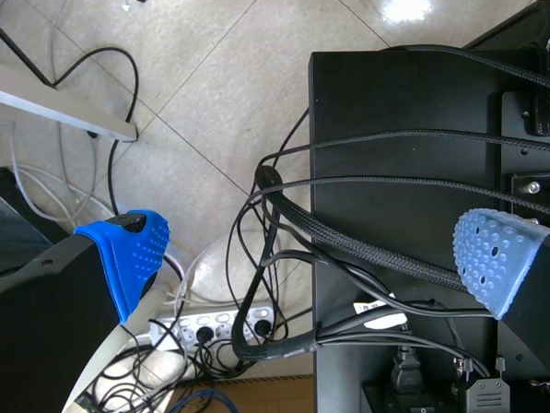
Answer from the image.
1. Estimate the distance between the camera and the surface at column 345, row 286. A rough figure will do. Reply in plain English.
Around 32 cm.
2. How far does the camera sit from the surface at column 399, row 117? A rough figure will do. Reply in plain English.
I'd estimate 31 cm.
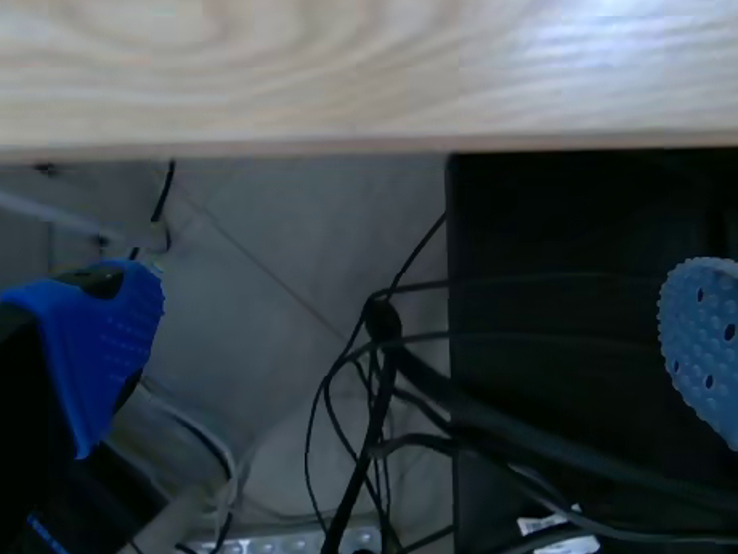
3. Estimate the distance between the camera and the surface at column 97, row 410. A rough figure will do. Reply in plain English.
Around 10 cm.
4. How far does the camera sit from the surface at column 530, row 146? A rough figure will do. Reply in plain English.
I'd estimate 15 cm.
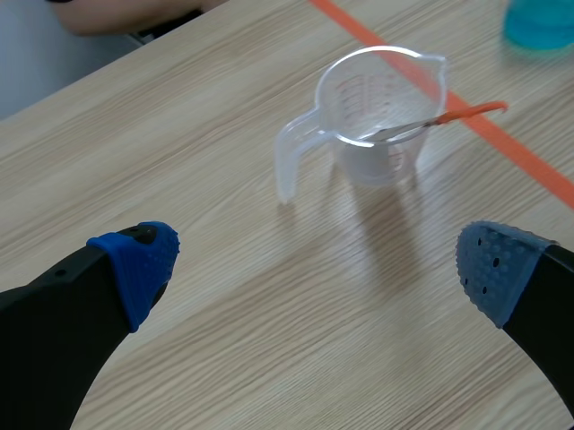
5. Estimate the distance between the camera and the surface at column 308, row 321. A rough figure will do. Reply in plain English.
Around 28 cm.
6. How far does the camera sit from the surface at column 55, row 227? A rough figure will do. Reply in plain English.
I'd estimate 36 cm.
